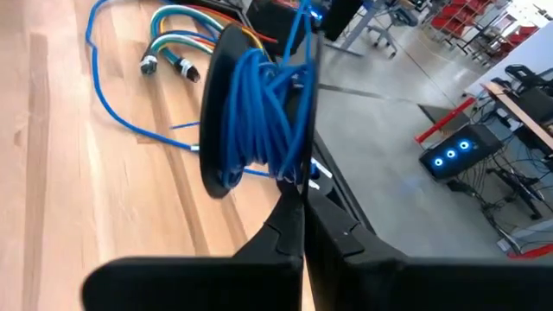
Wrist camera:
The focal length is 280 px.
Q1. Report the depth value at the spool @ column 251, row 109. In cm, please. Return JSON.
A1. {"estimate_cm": 9.8}

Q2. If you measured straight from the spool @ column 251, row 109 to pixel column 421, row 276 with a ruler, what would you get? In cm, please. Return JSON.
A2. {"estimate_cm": 7.6}

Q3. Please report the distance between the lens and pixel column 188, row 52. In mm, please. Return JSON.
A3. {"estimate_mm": 432}

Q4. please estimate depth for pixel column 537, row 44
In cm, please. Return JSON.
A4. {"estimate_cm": 378.2}

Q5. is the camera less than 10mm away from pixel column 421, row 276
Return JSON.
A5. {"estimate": false}

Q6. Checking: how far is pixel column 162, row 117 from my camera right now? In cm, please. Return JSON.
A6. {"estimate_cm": 33.4}

